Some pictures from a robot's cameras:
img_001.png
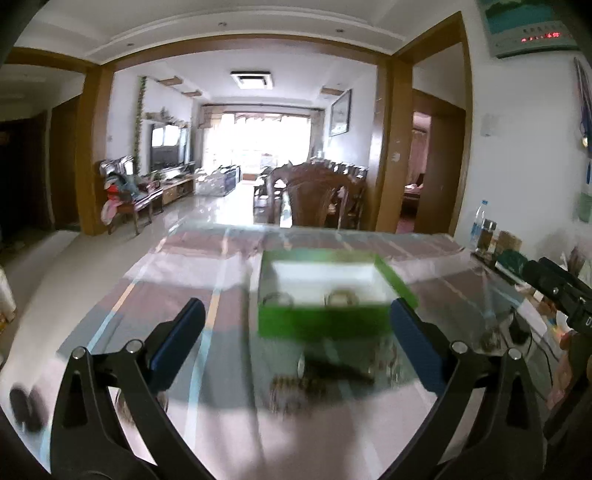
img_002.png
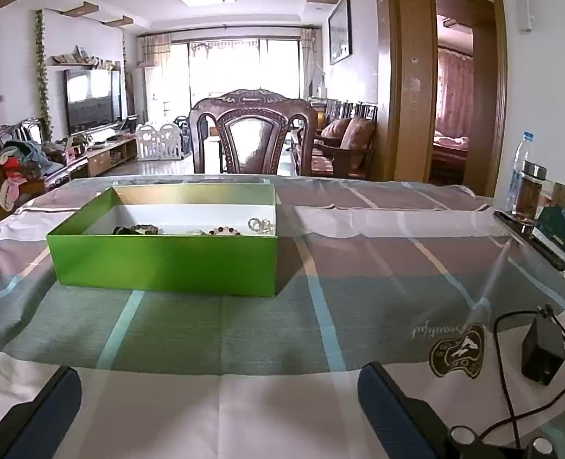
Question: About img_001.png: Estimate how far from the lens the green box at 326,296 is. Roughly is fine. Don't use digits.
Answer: Forty-six centimetres.

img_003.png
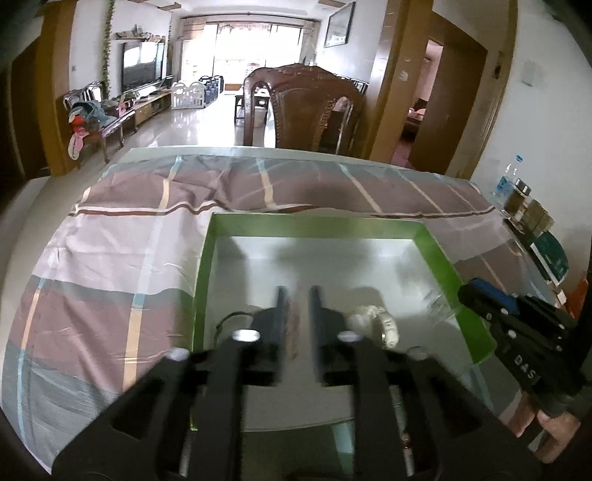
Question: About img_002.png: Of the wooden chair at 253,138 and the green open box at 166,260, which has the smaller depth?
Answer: The green open box.

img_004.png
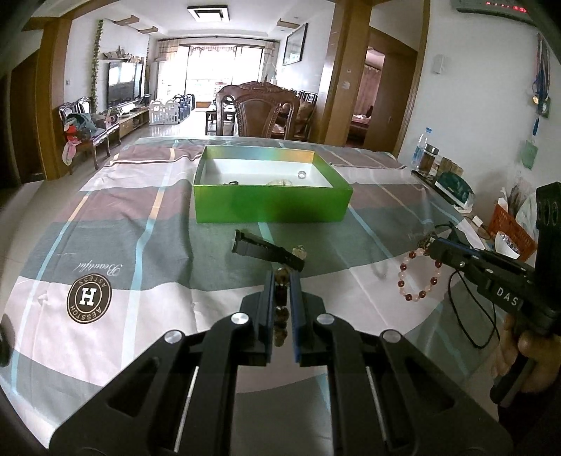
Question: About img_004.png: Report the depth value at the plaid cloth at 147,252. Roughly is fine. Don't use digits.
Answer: Twenty-seven centimetres.

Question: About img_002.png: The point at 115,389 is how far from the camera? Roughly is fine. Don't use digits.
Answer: Twenty-two centimetres.

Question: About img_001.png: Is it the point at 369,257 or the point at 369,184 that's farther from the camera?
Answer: The point at 369,184.

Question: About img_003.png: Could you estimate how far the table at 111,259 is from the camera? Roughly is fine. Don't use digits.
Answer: Twenty-three centimetres.

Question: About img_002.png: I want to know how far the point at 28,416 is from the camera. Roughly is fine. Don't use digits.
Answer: Six centimetres.

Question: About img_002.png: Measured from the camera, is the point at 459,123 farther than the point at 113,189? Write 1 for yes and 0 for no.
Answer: 1

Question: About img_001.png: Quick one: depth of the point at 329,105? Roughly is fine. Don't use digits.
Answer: Four hundred ninety-six centimetres.

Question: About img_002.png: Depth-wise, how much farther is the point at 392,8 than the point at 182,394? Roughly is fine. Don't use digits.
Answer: One hundred sixty-four centimetres.

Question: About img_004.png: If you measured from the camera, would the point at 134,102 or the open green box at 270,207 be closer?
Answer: The open green box at 270,207.

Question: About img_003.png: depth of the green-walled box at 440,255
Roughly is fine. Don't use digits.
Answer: Twenty-five centimetres.

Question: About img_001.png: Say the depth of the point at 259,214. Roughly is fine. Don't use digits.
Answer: Three hundred fifty-nine centimetres.

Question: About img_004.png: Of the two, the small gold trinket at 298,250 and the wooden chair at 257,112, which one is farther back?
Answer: The wooden chair.

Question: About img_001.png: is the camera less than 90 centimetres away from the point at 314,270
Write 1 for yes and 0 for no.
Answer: 1

